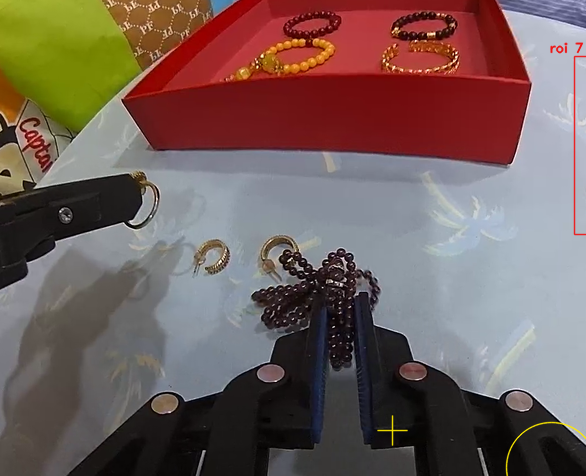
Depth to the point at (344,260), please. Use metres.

0.138

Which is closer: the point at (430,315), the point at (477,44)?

point at (430,315)

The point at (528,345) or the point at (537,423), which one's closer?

point at (537,423)

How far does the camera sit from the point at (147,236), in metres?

0.189

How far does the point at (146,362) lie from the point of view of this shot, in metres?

0.144

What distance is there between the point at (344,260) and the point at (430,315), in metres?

0.041

